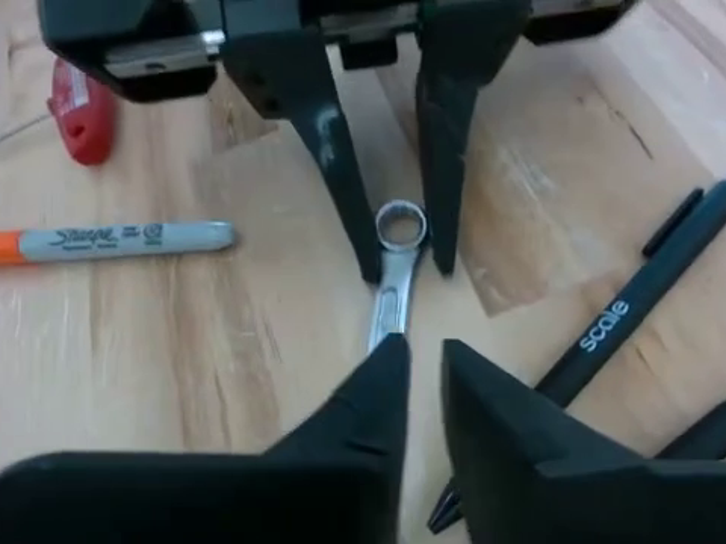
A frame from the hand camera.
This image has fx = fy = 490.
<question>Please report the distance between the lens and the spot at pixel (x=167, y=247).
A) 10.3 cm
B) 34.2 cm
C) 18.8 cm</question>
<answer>C)</answer>
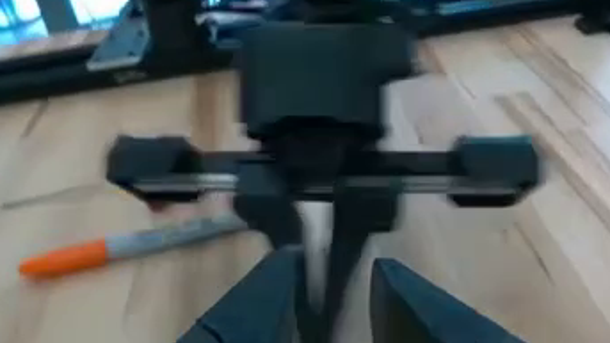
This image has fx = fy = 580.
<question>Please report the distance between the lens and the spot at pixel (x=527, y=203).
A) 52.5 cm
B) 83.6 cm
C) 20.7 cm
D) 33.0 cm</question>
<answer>D)</answer>
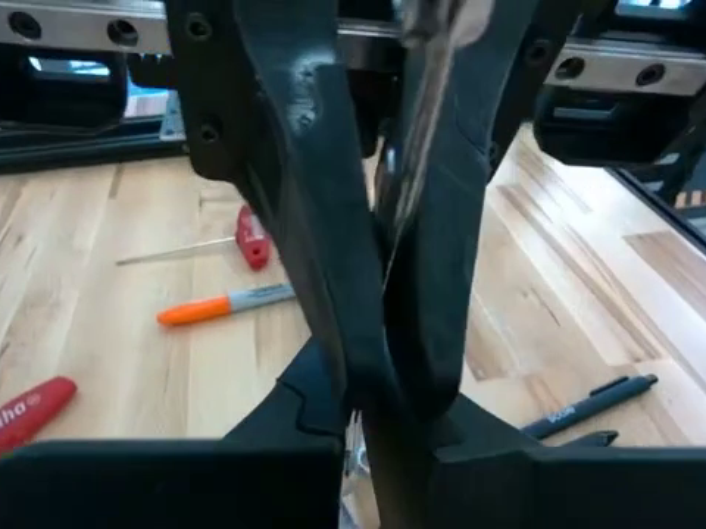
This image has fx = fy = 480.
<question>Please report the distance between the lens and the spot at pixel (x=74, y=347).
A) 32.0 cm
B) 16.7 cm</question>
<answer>A)</answer>
